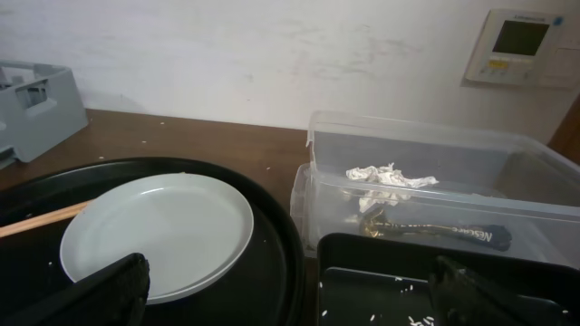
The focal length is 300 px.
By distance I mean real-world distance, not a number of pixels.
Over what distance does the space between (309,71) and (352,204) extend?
1.175 ft

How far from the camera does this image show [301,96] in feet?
1.958

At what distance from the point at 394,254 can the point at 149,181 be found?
0.308m

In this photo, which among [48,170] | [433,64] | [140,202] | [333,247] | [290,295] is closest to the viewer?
[290,295]

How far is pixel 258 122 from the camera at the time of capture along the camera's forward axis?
0.629 m

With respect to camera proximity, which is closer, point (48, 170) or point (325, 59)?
point (48, 170)

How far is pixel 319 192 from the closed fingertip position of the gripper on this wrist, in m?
0.188

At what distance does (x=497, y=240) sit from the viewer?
30.3 centimetres

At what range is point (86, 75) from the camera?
1.932ft

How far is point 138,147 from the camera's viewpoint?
19.73 inches

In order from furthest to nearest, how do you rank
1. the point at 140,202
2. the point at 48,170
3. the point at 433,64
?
the point at 433,64, the point at 48,170, the point at 140,202

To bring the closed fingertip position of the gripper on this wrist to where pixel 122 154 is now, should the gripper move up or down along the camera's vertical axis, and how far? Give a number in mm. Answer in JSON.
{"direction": "up", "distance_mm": 47}

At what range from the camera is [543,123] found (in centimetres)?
60.7

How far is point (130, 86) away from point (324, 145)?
42.8cm

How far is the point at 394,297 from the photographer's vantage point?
29.0cm

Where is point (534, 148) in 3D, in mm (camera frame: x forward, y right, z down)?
(393, 333, -19)

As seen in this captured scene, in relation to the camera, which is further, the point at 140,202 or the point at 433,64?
the point at 433,64

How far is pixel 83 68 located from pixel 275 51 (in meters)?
0.385

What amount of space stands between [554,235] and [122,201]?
0.467 meters

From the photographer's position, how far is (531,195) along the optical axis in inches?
15.55

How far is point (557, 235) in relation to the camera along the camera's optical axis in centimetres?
28.4

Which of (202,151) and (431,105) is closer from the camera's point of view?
(202,151)

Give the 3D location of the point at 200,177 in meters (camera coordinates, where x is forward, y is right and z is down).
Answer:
(0.394, -0.116, 0.021)

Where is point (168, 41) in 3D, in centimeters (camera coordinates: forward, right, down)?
(55.2, -22.5, -22.8)

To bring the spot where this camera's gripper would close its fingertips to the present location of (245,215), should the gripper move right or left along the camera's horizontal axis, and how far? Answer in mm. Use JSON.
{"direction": "left", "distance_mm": 50}

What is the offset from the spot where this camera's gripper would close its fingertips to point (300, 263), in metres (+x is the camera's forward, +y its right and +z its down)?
(0.198, 0.013, 0.067)

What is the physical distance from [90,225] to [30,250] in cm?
5.5
